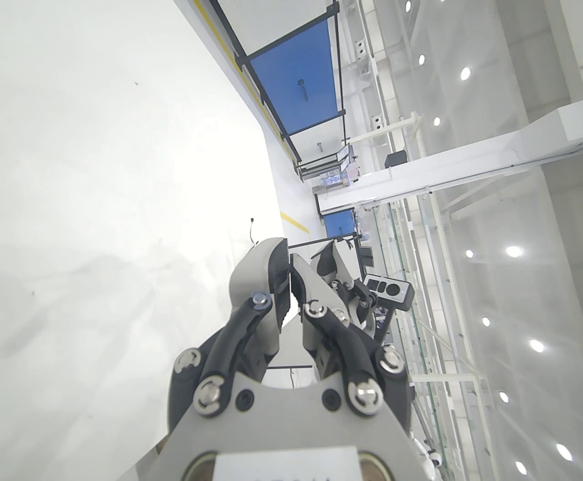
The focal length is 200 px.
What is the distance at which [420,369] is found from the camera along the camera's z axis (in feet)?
13.06

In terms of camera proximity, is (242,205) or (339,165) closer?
(242,205)

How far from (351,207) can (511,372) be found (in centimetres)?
340.7

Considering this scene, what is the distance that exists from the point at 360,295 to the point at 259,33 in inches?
78.07

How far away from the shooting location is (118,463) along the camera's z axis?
146 mm

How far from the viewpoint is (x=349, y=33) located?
12.296 ft

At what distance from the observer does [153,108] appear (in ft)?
0.75

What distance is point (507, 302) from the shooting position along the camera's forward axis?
2.94 meters

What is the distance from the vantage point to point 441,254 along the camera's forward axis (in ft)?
12.29

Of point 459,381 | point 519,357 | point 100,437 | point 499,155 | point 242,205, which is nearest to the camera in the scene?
point 100,437

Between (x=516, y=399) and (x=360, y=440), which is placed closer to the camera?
(x=360, y=440)

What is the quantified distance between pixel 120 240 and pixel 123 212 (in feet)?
0.08

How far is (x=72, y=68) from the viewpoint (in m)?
0.15

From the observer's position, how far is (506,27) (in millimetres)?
2511

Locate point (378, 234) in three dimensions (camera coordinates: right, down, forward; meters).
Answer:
(1.930, -0.212, 4.206)

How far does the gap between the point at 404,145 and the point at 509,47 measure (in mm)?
1486

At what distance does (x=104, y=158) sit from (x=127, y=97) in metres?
0.08

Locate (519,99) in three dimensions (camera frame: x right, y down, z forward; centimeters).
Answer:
(282.0, -177.6, 244.9)

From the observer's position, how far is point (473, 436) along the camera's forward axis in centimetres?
360.8

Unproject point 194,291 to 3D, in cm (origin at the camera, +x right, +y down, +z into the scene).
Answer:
(-11.0, 5.6, 24.4)

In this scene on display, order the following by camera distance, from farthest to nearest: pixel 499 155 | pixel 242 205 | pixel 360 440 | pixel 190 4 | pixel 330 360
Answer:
1. pixel 499 155
2. pixel 190 4
3. pixel 242 205
4. pixel 330 360
5. pixel 360 440

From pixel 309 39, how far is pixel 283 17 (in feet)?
0.72

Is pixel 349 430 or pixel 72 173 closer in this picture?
pixel 349 430
